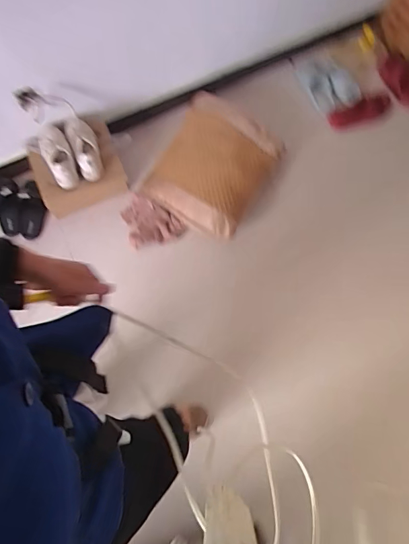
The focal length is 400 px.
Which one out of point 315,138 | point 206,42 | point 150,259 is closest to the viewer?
point 206,42

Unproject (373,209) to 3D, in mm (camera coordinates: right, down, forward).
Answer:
(608, -227, 1449)

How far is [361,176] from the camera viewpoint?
5.888 feet

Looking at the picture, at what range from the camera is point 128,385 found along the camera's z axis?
137.6cm

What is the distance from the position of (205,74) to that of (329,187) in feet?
2.454

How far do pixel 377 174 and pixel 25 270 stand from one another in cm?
166.4

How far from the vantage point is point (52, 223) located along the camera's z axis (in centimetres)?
164.5

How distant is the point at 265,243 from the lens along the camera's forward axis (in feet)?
4.917

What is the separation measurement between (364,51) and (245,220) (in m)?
1.049

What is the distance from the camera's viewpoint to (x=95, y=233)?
65.31 inches

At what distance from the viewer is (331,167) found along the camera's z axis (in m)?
1.830

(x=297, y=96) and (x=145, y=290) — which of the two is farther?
(x=297, y=96)

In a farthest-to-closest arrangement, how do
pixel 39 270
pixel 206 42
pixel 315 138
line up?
pixel 315 138 > pixel 206 42 > pixel 39 270

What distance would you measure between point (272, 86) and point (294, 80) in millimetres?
131

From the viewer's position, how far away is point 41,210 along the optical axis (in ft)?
5.342

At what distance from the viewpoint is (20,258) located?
1.855ft

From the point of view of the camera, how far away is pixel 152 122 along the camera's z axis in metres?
1.694

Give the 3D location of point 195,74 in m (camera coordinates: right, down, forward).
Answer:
(-0.036, -0.782, 1.590)

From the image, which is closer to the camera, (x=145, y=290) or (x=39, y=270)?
(x=39, y=270)

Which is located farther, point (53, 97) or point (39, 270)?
point (53, 97)

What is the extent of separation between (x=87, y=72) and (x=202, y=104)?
0.537 m

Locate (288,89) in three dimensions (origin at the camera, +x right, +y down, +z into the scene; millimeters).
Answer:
(386, -843, 1853)

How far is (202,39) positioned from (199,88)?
42.5 cm
